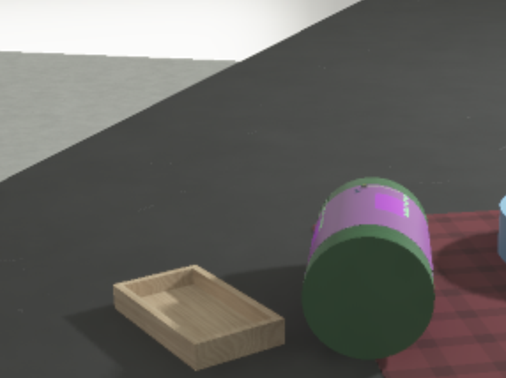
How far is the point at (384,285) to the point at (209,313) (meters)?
0.090 meters
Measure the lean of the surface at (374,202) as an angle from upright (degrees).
87°
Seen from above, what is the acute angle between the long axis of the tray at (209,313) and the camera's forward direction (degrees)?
31°
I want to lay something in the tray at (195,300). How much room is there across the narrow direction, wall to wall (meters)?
0.035 meters
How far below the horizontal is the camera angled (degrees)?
17°
